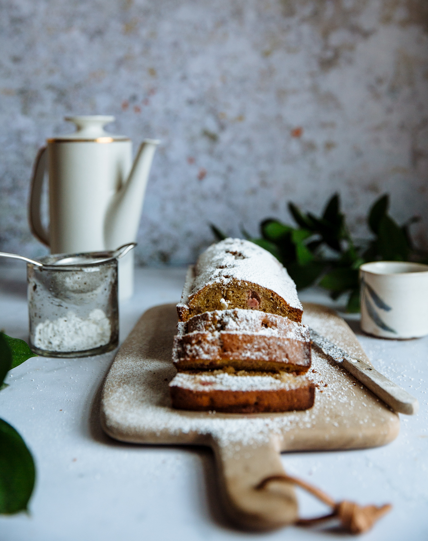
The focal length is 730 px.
Next, the distance between the white ceramic coffee pot at (92, 191) and the green foliage sprig at (334, 247). (in inches) No need to be exact.
13 inches
Next, the distance between the knife at (368, 376) and the leather hanging cord at (339, 509). (in inches) No need to be exact.
6 inches
Next, the distance between the cake slice at (241, 391) and the glass jar at (74, 304). (in inches) No need to be exact.
8 inches
